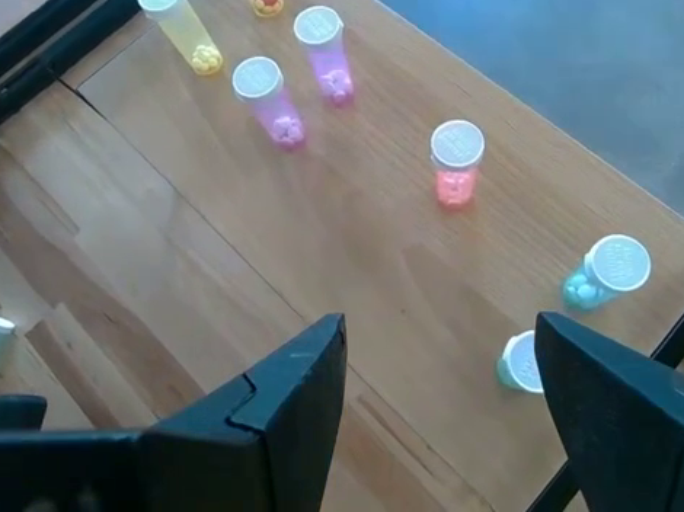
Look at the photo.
> Tracing a straight line with your finger from the white cap @ (619,265) toward the pink medicine bottle @ (259,89), do you move left or right?
Left
> Reading this photo left to right like a line of text, which comes first, the white cap @ (619,265) or the pink medicine bottle @ (259,89)?
The pink medicine bottle
> If I slice the image with a vertical cut through the gripper, which piece, right or left, would contain the yellow bottle @ (176,9)?
Left
